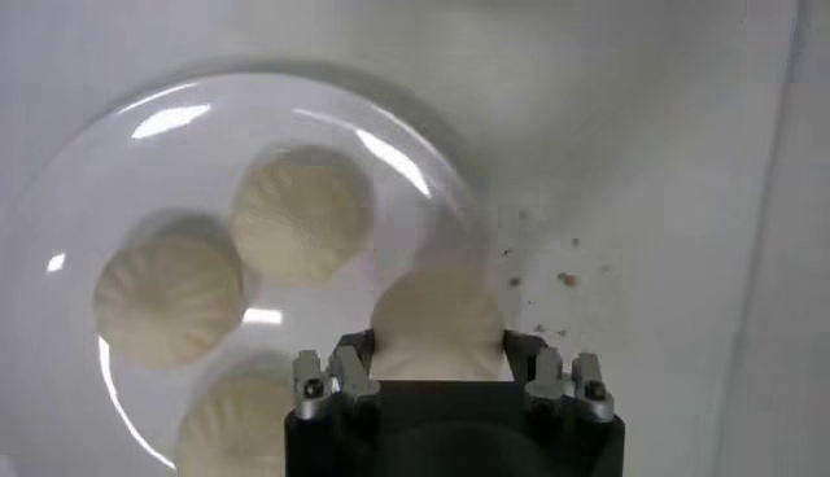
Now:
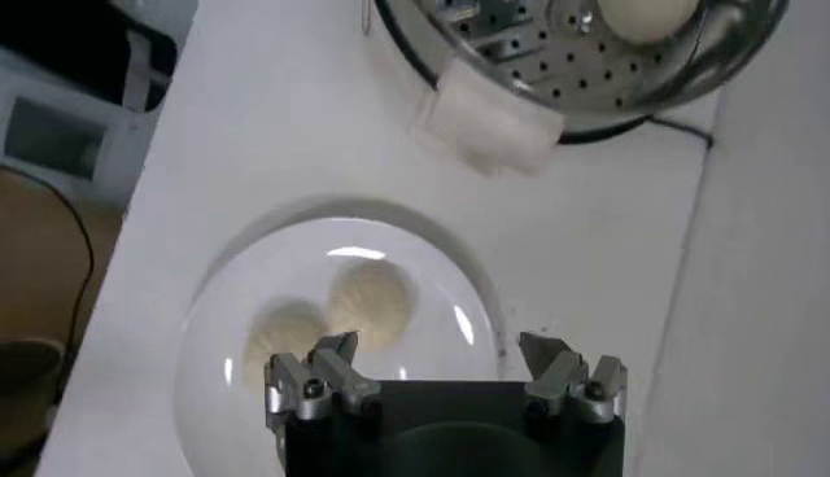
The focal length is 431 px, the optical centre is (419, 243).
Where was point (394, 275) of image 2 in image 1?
[333, 165]
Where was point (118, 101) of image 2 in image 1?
hidden
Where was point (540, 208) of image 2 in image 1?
[554, 55]
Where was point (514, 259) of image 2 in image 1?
[520, 136]
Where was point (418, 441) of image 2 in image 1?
on the gripper
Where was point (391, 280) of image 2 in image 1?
[330, 175]
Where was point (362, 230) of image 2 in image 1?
[277, 94]
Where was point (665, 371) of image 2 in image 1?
[762, 293]
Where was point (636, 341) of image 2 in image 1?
[713, 251]
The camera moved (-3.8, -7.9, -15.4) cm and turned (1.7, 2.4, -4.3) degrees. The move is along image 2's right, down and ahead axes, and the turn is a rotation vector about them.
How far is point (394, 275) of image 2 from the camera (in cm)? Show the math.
Match in image 1: (333, 165)
Lens distortion: small
Corrected for the turn = (333, 165) rotated by (-1.7, -2.4, 4.3) degrees = (320, 171)
Disparity in y = 171 − 275 = -104 px
Pixels from centre = 171 − 243 = -72 px
Depth = (focal length × move down − pixels from centre × move ahead) ÷ disparity = (431 × (-7.9) − (-72) × (-15.4)) ÷ (-104) = (-3404.9 − 1108.8) ÷ (-104) = -4513.7 ÷ (-104) = 43.4 cm
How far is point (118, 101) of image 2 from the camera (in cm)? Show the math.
Match in image 1: hidden, so can't triangulate
Estimated depth ≈ 85.9 cm
